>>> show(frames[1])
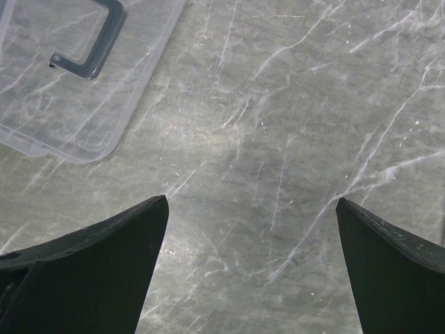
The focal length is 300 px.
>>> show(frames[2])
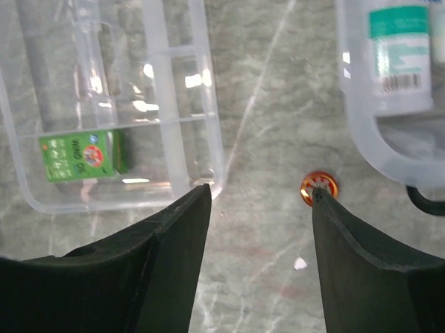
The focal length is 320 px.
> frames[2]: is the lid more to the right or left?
left
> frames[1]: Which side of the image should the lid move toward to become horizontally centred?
right
